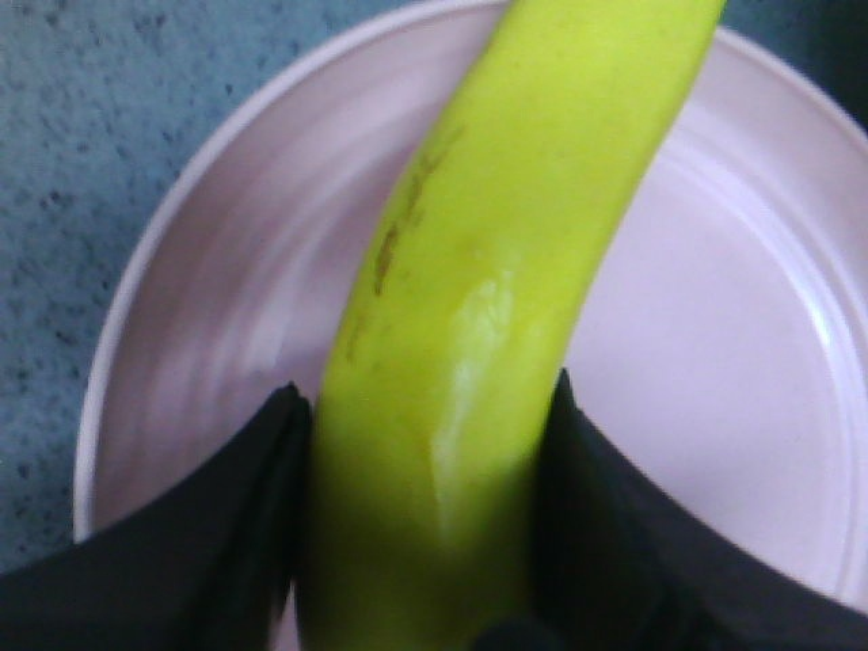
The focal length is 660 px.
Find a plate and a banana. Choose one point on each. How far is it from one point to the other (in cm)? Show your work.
Plate: at (719, 358), depth ≈ 16.5 cm
Banana: at (505, 209), depth ≈ 10.8 cm
Offset across the image ≈ 6.6 cm
Depth offset = 16.5 - 10.8 = 5.7 cm
Straight-line distance = sqrt(offset across the image^2 + depth offset^2) = sqrt(6.6^2 + 5.7^2) = 8.7 cm
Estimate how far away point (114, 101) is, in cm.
15.0
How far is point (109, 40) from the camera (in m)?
0.151
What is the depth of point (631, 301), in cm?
16.3
